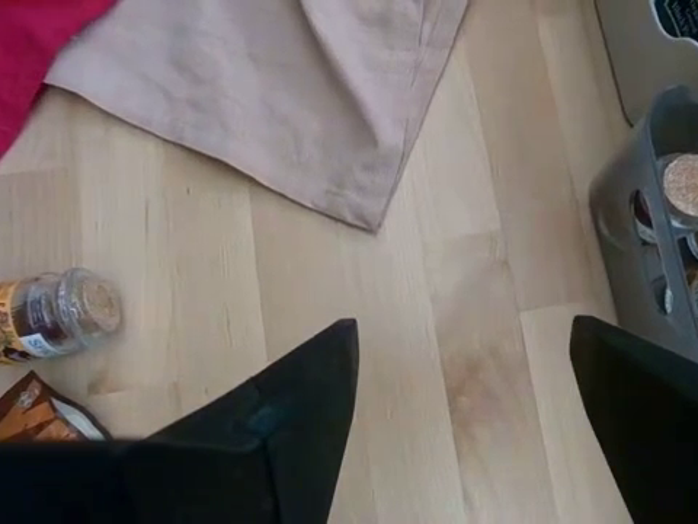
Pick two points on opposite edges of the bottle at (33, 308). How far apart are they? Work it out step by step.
Physical size ≈ 3.8 cm
Opposite edges: (28, 278), (42, 357)
Apparent size = √((42 − 28)² + (357 − 278)²) = 80 px
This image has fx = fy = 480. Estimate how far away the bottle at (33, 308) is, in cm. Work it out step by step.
Distance from the camera = focal length × physical size ÷ apparent size = 480 × 3.8 ÷ 80 = 22.8 cm
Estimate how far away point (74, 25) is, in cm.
27.7
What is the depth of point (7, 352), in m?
0.22
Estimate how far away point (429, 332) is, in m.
0.26
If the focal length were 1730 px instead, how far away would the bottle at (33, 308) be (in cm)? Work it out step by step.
Distance from the camera = focal length × physical size ÷ apparent size = 1730 × 3.8 ÷ 80 = 82.2 cm
